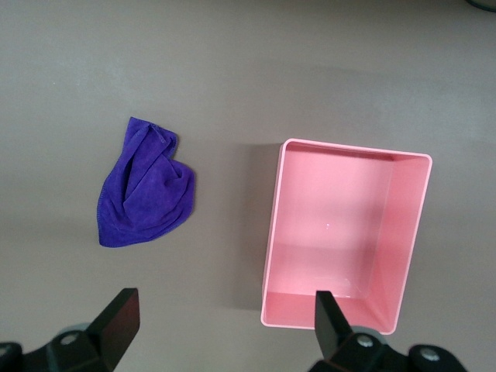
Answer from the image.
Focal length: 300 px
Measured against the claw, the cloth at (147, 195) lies left.
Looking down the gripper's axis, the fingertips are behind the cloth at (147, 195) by 38.0 cm.
